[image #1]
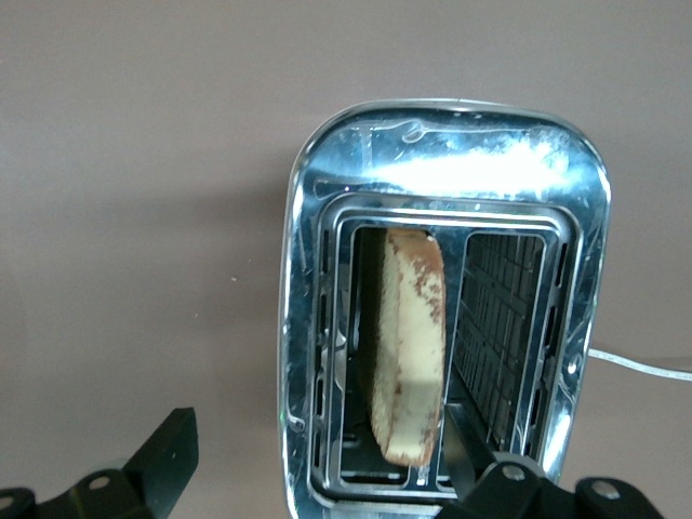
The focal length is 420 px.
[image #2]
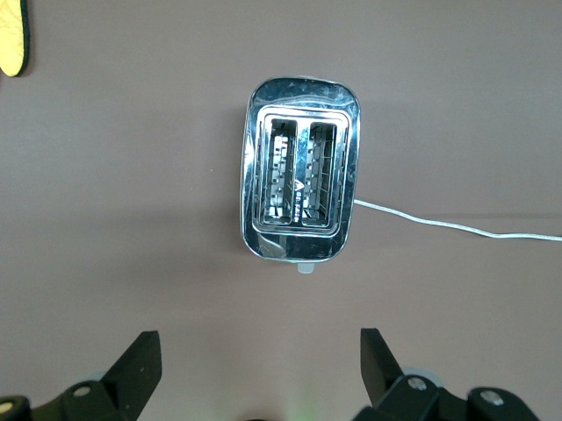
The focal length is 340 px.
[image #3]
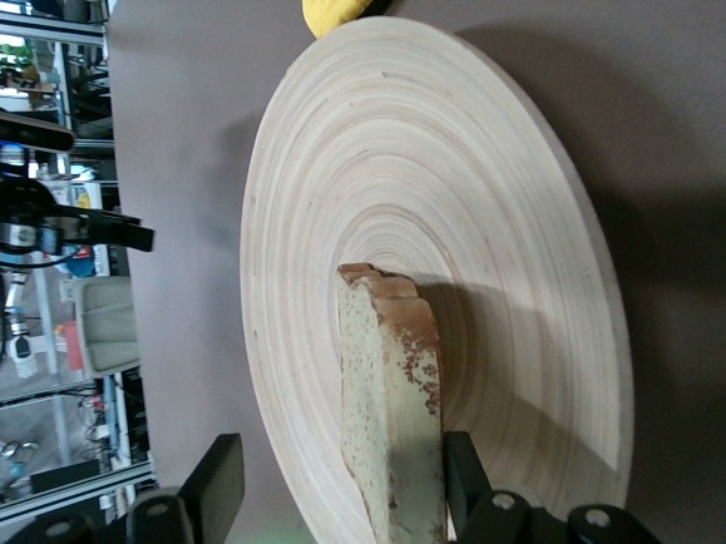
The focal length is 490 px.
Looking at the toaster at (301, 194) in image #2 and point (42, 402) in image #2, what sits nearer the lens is the toaster at (301, 194) in image #2.
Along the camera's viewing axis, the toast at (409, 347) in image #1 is 16.0 cm out.
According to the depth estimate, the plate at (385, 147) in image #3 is 24.3 cm from the camera.
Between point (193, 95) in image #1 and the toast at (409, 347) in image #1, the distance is 30.1 cm.
